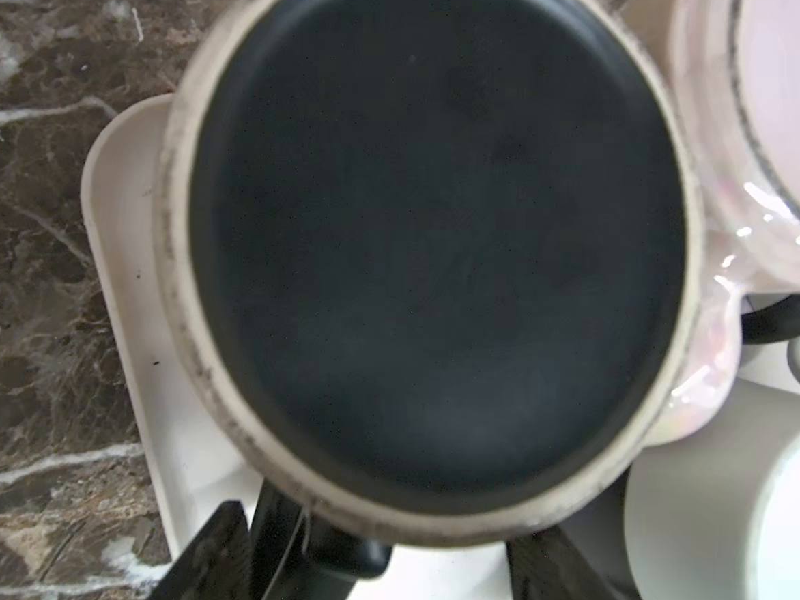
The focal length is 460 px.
Which gripper side, left or right, should face away from the black handle at (792,317) for a sideways push, as the camera sees it? left
Which side of the black handle at (792,317) would you tap to send it away from the middle of the picture, left or right? left
Of left or right, which half of the picture lacks the mug at (792,27)? left
